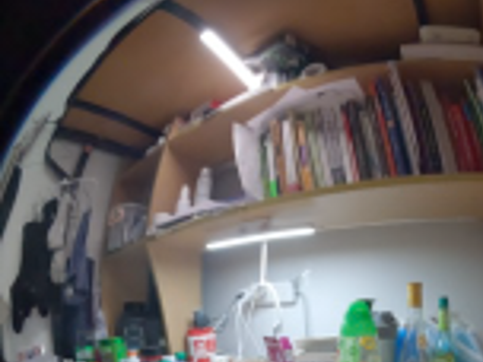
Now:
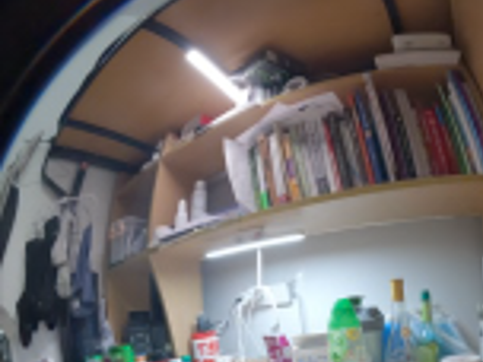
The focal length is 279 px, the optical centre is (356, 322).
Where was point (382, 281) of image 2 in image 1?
[399, 284]
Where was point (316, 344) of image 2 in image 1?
[321, 349]
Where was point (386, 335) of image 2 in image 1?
[399, 343]
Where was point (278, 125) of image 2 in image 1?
[292, 111]
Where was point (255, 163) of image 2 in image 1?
[266, 150]
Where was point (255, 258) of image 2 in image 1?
[260, 252]
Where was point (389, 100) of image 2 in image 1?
[414, 91]
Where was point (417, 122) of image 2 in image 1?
[443, 116]
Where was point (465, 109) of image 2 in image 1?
out of view
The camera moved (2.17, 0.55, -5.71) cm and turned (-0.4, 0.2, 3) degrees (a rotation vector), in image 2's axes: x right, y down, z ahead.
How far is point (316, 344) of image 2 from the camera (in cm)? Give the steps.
Match in image 1: (321, 349)
Lens distortion: small
With the camera's turn undone = (321, 349) rotated by (0.4, -0.2, -3) degrees = (321, 349)
Shift in x = 321 - 316 = 5 px, too small to triangulate
Depth: about 70.7 cm
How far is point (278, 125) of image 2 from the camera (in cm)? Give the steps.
Match in image 1: (292, 111)
Lens distortion: too large to triangulate
Depth: about 55.8 cm
